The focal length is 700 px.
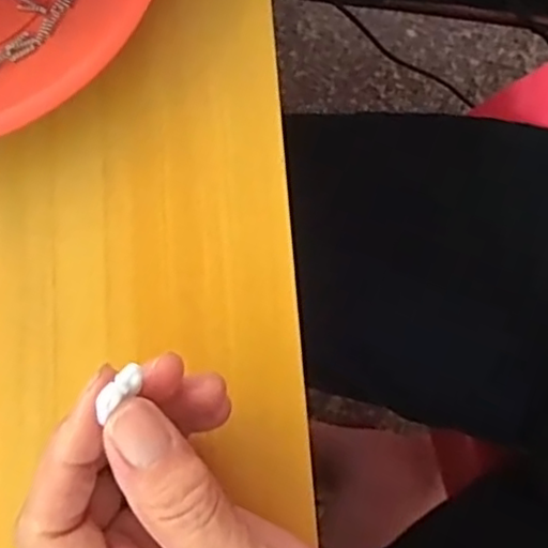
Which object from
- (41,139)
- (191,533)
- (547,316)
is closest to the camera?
(191,533)

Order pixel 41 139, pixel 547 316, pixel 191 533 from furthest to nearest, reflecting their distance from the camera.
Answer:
pixel 547 316 > pixel 41 139 > pixel 191 533

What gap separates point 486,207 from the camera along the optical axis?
1.370 feet

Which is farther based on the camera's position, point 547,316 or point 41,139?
point 547,316

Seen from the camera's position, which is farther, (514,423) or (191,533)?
(514,423)

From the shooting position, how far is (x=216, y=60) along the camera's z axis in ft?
0.908

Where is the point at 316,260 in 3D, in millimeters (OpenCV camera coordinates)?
(24, -10, 427)

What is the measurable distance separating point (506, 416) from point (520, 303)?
0.063 m

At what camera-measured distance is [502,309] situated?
1.372 ft

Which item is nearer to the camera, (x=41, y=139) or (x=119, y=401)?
(x=119, y=401)

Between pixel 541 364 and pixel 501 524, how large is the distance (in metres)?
0.115

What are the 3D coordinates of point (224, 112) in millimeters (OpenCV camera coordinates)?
(-20, -66, 276)

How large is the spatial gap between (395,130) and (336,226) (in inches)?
2.66

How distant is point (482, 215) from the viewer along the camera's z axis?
41.8cm

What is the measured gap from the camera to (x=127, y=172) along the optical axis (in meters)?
0.269

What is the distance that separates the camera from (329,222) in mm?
427

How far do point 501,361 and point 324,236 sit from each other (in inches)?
4.67

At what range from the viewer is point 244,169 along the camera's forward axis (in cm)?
27.9

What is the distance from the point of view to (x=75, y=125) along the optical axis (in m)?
0.263

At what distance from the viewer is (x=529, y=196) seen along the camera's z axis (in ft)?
1.352

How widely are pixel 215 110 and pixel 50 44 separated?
0.073 m

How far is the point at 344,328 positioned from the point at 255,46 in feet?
0.651

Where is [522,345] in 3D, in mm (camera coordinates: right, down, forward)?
(136, 37, 416)
